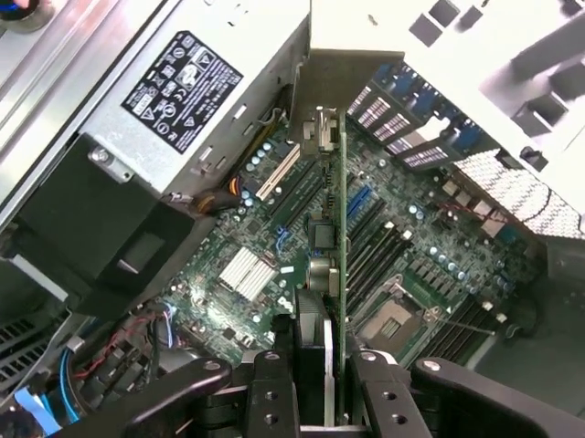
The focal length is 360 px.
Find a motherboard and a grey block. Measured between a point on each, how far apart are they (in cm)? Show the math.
Motherboard: at (437, 259), depth ≈ 38.3 cm
Grey block: at (425, 29), depth ≈ 36.4 cm
Gap across the image ≈ 23.8 cm
Depth gap = 38.3 − 36.4 = 1.9 cm
Total distance = √(gap across the image² + depth gap²) = √(23.8² + 1.9²) = 23.9 cm
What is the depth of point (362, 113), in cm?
33.5
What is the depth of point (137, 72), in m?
0.23
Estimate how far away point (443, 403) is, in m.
0.10
